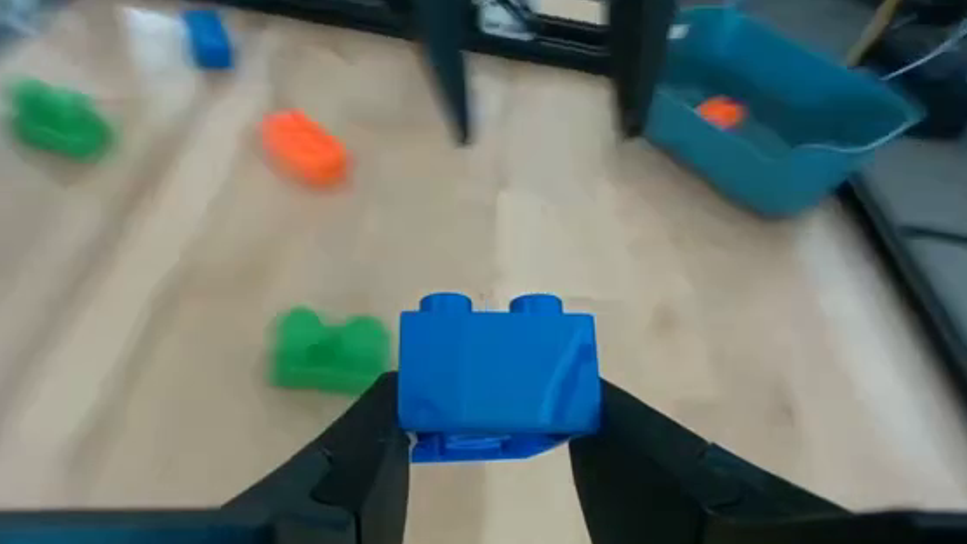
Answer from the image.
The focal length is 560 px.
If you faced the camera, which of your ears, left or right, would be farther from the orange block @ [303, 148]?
Left
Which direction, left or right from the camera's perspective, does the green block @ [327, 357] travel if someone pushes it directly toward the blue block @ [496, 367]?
Right
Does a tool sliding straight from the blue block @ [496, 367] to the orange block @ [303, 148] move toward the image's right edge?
No
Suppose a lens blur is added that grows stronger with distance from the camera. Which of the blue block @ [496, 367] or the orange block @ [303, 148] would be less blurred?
The blue block
